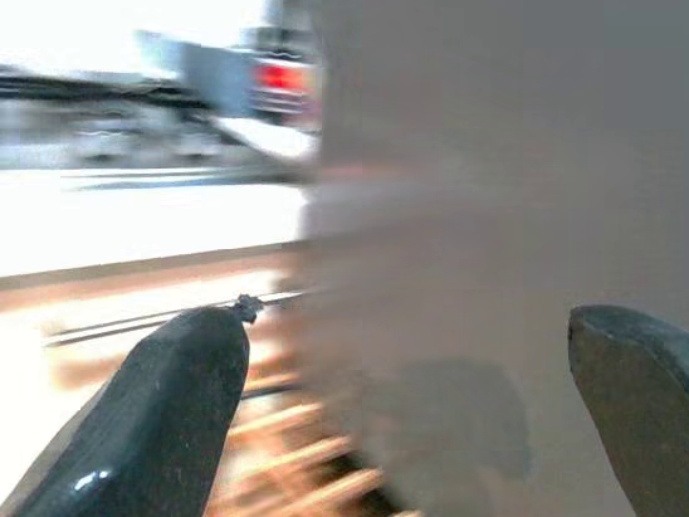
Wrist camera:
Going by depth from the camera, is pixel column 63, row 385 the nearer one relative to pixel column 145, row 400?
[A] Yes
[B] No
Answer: [B]
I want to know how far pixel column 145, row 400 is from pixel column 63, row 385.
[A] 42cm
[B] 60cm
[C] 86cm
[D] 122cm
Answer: [A]
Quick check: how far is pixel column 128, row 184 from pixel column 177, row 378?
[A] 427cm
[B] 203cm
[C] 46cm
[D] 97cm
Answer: [C]
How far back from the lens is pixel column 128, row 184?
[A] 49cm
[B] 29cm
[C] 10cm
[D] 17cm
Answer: [A]
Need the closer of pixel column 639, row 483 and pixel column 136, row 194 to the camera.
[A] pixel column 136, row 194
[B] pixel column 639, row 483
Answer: [B]
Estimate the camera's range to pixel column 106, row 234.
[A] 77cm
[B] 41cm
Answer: [B]
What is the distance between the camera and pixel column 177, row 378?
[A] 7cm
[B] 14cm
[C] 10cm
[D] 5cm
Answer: [A]
